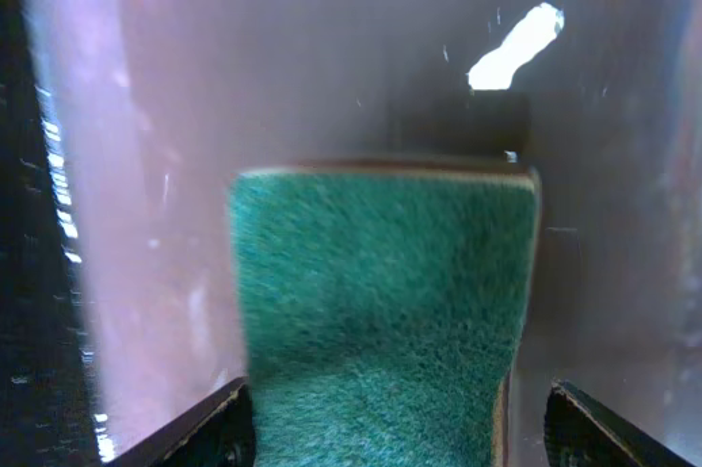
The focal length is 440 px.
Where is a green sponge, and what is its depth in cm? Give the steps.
Pixel: (384, 255)
Edges: (244, 326), (521, 326)
Span in pixels = 521 - 244 = 277 px
Actual span: about 5.1 cm
Depth = focal length * actual span / span in pixels = 440 * 5.1 / 277 = 8.1 cm
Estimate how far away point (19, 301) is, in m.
0.106
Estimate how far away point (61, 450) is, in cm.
11.8
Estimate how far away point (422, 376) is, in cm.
8.2
